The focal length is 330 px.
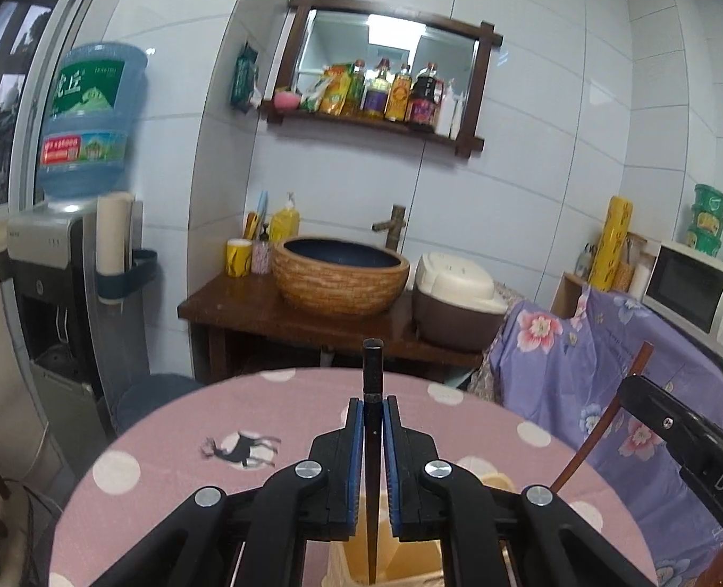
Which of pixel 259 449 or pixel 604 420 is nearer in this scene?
pixel 604 420

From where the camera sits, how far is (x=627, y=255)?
928mm

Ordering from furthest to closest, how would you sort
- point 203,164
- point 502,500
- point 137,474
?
point 203,164 > point 137,474 > point 502,500

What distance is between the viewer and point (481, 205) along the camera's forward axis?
111.8 cm

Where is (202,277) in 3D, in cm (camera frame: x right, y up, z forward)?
(-46.8, 5.6, 88.5)

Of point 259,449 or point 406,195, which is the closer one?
point 259,449

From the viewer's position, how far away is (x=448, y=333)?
2.460 feet

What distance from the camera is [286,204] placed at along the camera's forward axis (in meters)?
1.079

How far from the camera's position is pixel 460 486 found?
6.2 centimetres

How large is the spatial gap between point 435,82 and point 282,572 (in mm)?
1154

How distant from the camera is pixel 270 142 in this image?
105.0cm

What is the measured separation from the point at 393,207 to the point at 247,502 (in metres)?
1.132

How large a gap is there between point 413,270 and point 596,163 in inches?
36.69

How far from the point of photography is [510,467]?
413 mm

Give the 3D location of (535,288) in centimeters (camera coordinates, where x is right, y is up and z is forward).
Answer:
(71.6, 3.4, 121.8)

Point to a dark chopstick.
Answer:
[373, 370]

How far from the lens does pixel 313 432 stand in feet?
1.444

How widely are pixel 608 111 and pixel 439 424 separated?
1.455 metres
